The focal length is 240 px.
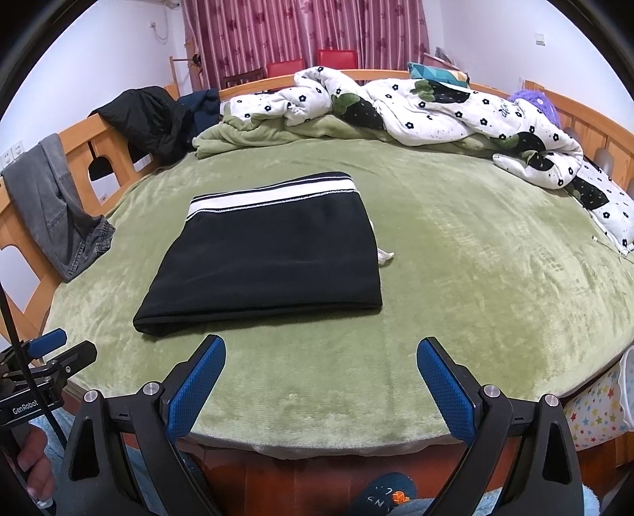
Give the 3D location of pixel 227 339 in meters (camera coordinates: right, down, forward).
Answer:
(-0.113, 0.083, 0.273)

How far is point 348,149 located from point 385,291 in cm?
54.9

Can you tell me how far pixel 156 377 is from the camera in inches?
9.29

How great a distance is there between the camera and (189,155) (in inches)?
36.59

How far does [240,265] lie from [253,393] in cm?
15.8

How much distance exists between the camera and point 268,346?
0.869 ft

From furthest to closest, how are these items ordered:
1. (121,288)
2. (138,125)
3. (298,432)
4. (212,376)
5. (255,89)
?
(255,89) > (138,125) > (121,288) > (298,432) > (212,376)

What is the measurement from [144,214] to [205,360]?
71.5cm

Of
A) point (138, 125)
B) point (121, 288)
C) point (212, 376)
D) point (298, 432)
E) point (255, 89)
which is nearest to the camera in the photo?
point (212, 376)

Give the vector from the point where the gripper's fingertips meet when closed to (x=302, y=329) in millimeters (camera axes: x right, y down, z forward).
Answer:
(-23, 31, 149)

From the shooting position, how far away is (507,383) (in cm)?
19.5

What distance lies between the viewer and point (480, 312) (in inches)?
10.35

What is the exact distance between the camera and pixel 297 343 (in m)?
0.265

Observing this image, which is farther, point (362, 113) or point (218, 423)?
point (362, 113)

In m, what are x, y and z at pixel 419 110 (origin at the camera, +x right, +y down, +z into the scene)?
(0.330, -0.540, 0.644)

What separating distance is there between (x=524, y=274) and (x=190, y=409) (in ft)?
1.407

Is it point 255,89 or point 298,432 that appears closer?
point 298,432

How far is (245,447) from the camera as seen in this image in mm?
201

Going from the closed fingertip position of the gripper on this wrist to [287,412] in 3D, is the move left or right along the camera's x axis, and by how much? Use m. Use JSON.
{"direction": "left", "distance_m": 0.035}

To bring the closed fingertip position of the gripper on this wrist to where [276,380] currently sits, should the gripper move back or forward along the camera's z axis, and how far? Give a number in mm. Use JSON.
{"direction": "forward", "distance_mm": 106}

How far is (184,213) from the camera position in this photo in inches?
20.60

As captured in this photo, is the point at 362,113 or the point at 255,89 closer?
the point at 362,113

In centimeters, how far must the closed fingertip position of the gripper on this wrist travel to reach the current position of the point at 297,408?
13.5

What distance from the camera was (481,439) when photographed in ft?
0.150

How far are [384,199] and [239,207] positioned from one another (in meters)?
0.278

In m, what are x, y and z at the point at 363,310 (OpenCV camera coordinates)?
(0.051, 0.047, 0.290)

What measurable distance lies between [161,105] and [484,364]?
1250mm
